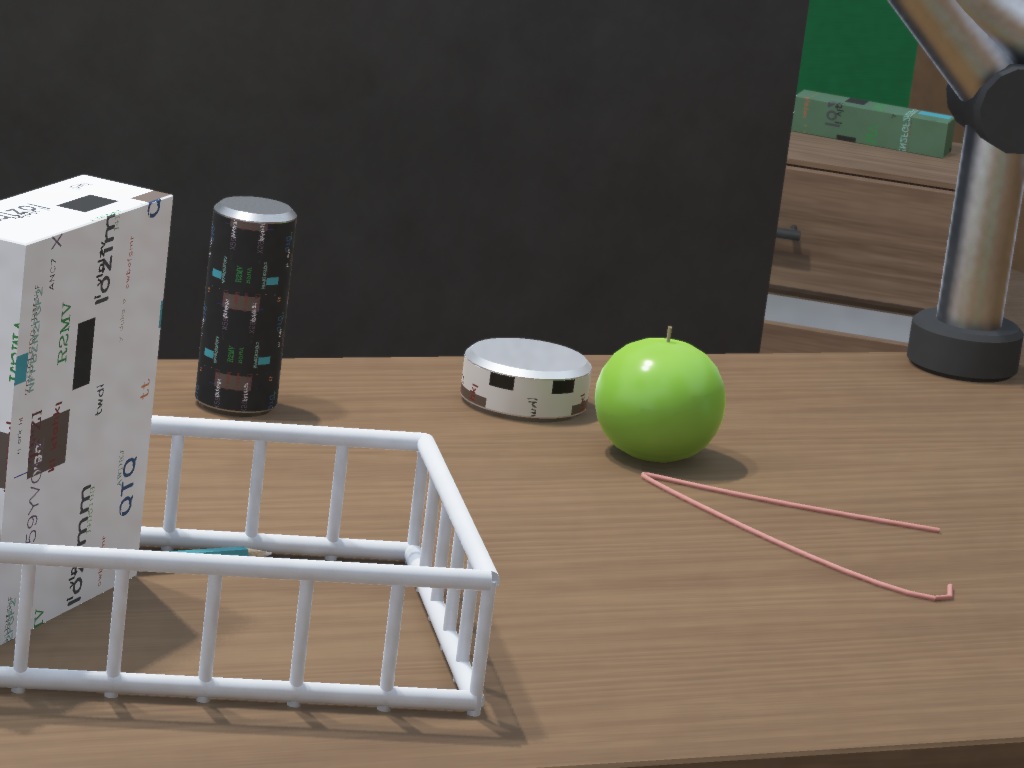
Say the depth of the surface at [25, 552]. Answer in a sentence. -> The camera is separated from the surface at [25, 552] by 1.89 m.
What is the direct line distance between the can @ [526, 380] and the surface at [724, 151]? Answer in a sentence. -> The actual distance between the can @ [526, 380] and the surface at [724, 151] is close to 0.65 m.
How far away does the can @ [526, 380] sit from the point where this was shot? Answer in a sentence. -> The range from the camera to the can @ [526, 380] is 2.47 m.
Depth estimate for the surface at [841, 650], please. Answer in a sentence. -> The surface at [841, 650] lies at roughly 2.12 m from the camera.
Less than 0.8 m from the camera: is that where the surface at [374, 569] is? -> No
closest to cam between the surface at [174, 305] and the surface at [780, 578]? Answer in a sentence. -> The nearer to the camera, of the surface at [174, 305] and the surface at [780, 578], is the surface at [780, 578].
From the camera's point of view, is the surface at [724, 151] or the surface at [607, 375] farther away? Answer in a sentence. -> Depth comparison of the surface at [607, 375] and the surface at [724, 151]: the farther is the surface at [724, 151].
